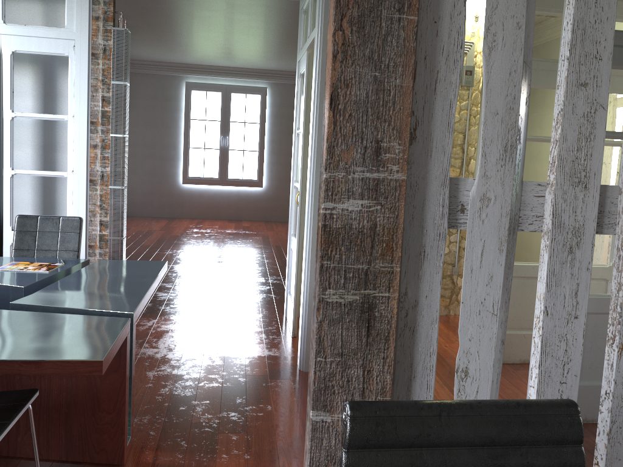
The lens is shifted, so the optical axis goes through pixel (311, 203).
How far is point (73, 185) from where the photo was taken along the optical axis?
4.14m

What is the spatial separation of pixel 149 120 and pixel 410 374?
32.9ft

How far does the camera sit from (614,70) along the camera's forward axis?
3743 millimetres

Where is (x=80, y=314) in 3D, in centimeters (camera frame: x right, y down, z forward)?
(-107, 51, 250)

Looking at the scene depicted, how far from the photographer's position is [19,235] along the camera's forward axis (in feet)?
11.7

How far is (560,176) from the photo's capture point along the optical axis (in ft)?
4.07

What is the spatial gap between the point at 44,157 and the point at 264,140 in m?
6.44

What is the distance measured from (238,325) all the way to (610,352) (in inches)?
135

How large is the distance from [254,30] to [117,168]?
11.9ft

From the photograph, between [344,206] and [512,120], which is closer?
[344,206]

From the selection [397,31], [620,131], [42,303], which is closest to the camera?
[397,31]

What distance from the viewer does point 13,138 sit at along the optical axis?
4068 mm

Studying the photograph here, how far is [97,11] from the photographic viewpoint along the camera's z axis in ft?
13.2

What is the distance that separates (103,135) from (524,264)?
327 centimetres

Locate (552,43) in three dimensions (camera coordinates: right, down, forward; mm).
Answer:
(2597, -1727, 5814)

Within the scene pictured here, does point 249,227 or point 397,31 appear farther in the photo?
point 249,227

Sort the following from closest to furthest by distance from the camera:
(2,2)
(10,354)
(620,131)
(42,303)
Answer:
(10,354) < (42,303) < (2,2) < (620,131)

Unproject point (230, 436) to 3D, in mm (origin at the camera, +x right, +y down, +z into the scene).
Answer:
(-406, 1167, 2691)

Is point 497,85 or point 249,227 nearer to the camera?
point 497,85

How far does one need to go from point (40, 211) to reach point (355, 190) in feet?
13.4

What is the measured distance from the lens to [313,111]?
3.40 m

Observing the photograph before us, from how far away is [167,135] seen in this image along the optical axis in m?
10.5

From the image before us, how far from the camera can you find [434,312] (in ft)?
4.04
